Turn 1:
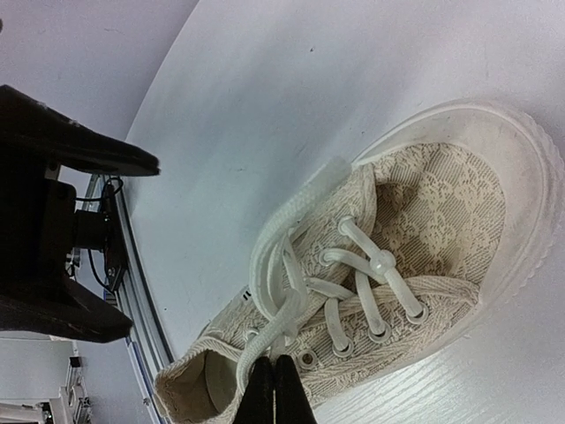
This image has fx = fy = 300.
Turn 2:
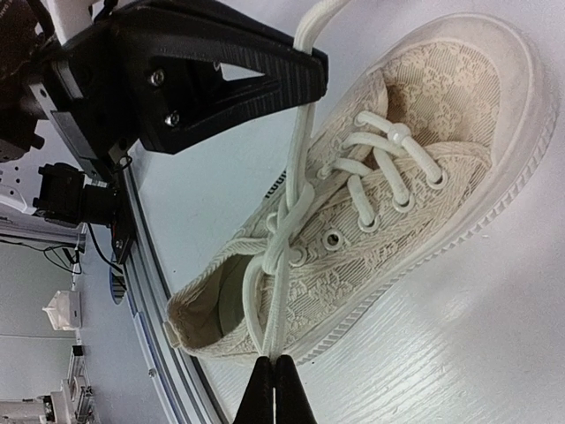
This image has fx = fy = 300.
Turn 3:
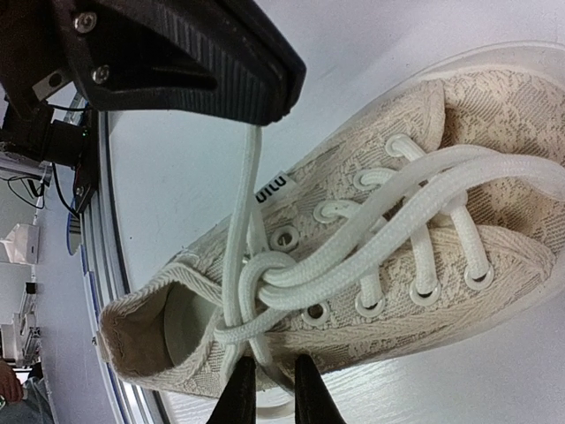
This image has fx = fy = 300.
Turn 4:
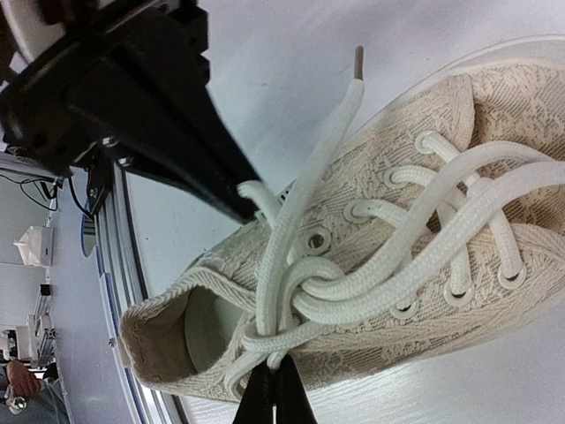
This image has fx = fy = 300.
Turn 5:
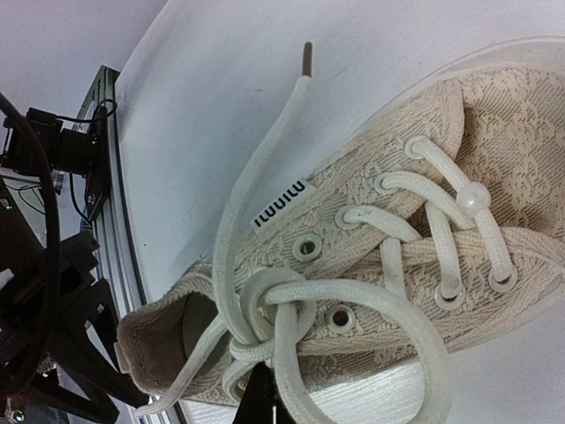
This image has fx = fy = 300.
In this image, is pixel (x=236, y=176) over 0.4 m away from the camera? no
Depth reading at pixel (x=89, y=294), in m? Estimated at 0.143 m.
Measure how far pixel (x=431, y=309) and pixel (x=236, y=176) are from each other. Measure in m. approx 0.166 m
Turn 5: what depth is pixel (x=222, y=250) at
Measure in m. Estimated at 0.082 m.
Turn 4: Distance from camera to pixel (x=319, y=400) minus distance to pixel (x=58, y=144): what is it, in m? That's about 0.039 m.
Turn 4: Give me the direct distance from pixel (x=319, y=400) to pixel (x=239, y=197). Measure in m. Best guess: 0.122 m.
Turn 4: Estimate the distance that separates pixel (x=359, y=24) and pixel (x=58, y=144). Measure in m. That's roughly 0.181 m.
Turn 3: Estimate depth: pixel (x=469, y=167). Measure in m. Pixel (x=469, y=167) sits about 0.064 m away.
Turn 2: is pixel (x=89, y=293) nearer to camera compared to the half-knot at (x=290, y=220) no
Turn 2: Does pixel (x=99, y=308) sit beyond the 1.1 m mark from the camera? no
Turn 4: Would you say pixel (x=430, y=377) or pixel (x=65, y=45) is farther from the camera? Pixel (x=430, y=377).
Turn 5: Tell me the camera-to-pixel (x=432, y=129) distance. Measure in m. That's 0.084 m.
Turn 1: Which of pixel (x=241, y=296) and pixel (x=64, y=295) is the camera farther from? Pixel (x=241, y=296) is the more distant one.
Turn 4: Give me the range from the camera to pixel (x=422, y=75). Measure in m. The depth is 0.135 m.
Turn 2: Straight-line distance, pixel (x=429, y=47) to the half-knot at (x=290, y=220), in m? Close to 0.100 m.
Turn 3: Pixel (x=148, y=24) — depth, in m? It's roughly 0.061 m from the lens.
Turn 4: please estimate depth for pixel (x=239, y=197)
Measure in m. I'd estimate 0.105 m.
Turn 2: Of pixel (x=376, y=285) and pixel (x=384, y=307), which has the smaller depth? Pixel (x=376, y=285) is nearer.
